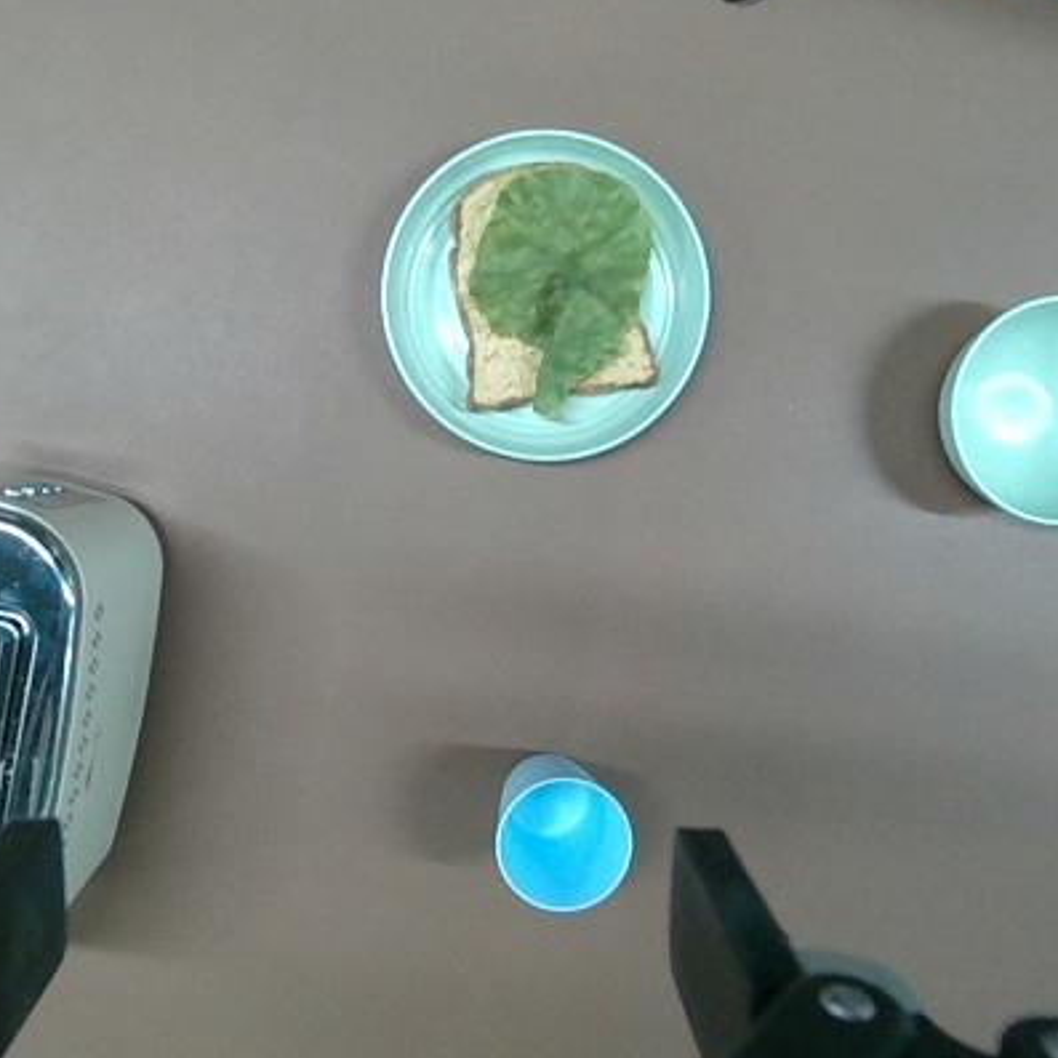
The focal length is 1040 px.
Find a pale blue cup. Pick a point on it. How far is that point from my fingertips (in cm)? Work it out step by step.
Where the fingertips would meet: at (369, 884), depth ≈ 16.4 cm
Pale blue cup: at (566, 835), depth ≈ 63.3 cm
Forward = object depth − fingertip depth = 63.3 − 16.4 = 46.9 cm
Right of the fingertips ≈ 9.1 cm
Down from the fingertips ≈ 14.7 cm
Straight-line distance = √(forward² + right² + down²) = √(46.9² + 9.1² + 14.7²) = 50.0 cm
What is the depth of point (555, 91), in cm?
64.6
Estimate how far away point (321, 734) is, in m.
0.659
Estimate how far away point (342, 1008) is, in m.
0.666
